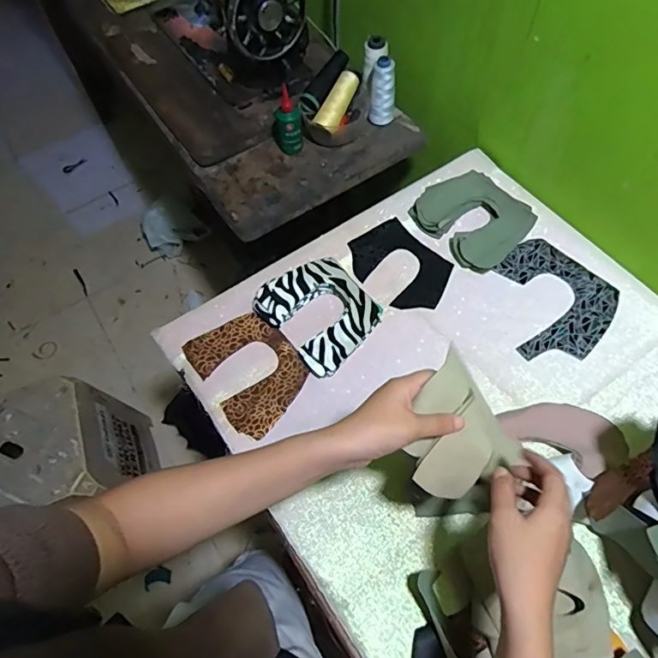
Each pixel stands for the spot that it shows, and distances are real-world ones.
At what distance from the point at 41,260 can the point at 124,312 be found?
384 mm

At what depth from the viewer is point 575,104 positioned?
639 millimetres

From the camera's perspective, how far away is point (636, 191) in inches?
25.21

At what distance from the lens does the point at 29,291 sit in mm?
1605

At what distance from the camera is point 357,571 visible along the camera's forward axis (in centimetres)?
54.4

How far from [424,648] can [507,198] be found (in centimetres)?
60.3

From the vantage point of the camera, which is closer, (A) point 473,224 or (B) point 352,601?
(B) point 352,601

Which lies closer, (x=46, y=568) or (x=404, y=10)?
(x=46, y=568)

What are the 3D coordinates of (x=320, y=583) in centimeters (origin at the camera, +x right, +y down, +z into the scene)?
(-0.9, 27.9, 53.5)

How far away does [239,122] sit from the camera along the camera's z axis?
33.67 inches

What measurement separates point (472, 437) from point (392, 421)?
8.3cm

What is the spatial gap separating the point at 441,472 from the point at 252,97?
29.64 inches

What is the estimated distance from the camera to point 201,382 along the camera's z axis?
662 millimetres

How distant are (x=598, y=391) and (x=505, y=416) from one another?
13.2cm

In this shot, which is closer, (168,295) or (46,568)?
(46,568)

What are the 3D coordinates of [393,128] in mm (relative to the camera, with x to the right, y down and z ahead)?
(115, -358, 866)

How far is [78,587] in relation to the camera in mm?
315

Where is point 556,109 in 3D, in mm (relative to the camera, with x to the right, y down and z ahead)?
(312, -301, 667)

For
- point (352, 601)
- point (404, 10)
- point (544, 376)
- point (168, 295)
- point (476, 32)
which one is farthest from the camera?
point (168, 295)

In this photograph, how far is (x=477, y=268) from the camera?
0.715 meters

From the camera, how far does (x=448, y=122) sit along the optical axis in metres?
0.862

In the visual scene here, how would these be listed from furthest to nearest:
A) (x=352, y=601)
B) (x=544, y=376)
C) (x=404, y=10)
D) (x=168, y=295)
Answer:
(x=168, y=295) > (x=404, y=10) > (x=544, y=376) > (x=352, y=601)

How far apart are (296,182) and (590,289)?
0.490 meters
